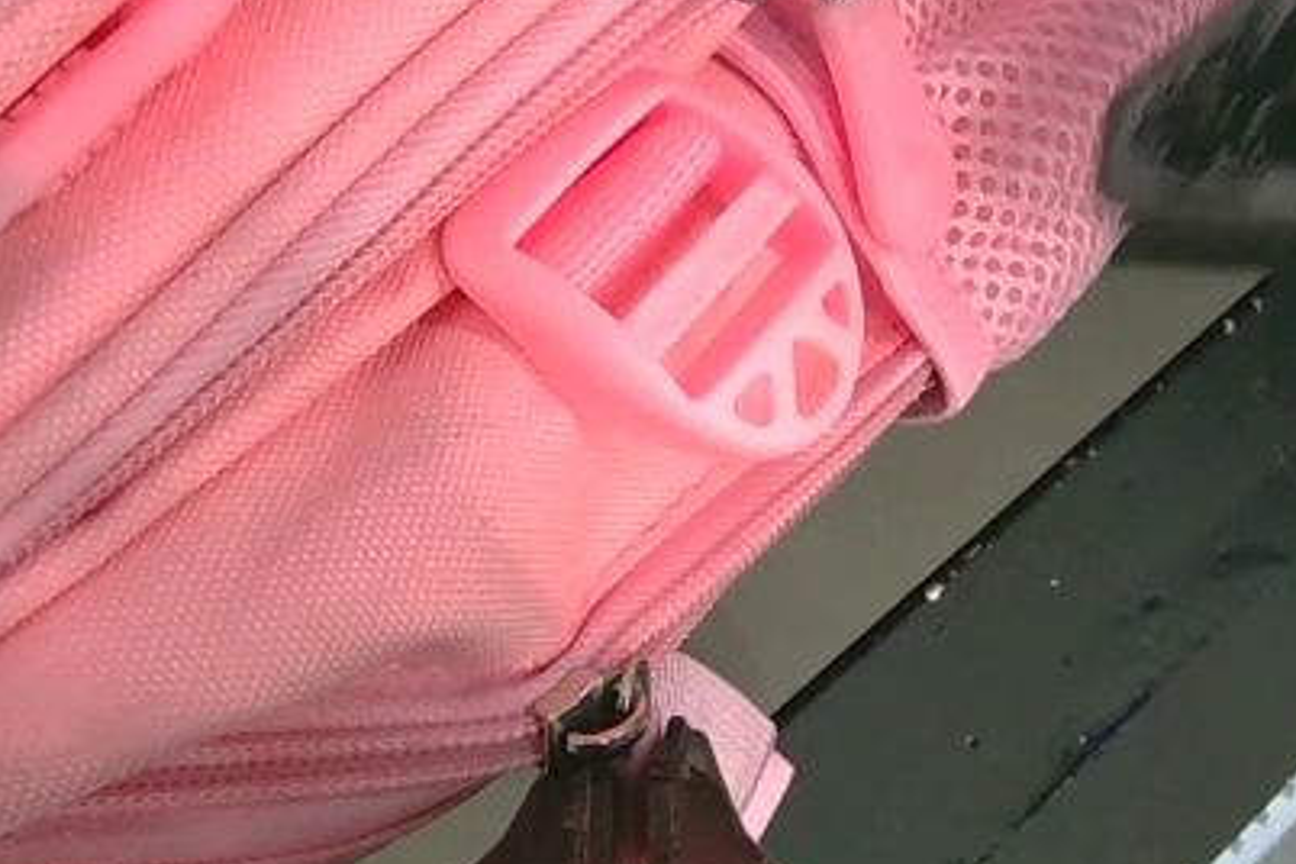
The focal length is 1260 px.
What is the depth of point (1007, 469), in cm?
28.4
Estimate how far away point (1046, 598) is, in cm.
29.3
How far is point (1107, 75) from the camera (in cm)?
13.7
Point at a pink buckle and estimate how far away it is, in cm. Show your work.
Location: (736, 349)
Endpoints: (547, 136), (821, 431)
Apparent span = √((821 − 547)² + (431 − 136)²) = 403 px
True span ≈ 3.8 cm
Distance = focal length × true span / apparent span = 1260 × 3.8 / 403 = 11.9 cm
